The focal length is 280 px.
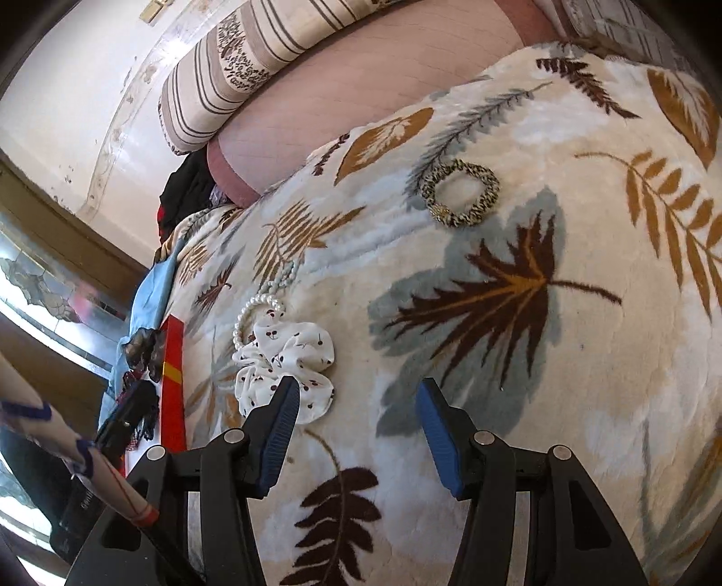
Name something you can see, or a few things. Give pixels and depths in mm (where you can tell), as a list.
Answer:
- pearl bracelet [242, 316]
- pale bead bracelet [282, 277]
- white scrunchie [284, 360]: 163 mm
- leopard-print scrunchie [460, 193]: 179 mm

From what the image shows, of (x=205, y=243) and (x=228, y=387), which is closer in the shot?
(x=228, y=387)

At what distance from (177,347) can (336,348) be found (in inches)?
11.81

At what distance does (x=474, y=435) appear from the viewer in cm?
7.4

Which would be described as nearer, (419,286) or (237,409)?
(419,286)

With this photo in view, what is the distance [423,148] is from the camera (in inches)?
9.46

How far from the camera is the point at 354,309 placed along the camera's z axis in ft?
0.64

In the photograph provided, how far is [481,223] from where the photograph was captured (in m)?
0.16

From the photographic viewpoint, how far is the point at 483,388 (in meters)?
0.12

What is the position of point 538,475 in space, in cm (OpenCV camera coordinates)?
(5.4, 4.9, 5.8)

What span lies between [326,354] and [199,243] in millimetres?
572

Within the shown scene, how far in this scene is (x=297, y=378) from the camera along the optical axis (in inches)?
6.26

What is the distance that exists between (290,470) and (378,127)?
412mm

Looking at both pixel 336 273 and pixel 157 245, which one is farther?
pixel 157 245

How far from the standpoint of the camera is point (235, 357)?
20.6 cm

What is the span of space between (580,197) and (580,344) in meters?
0.10

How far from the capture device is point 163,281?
56.4 cm

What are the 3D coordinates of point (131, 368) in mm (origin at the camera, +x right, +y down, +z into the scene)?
(-350, 88, 322)
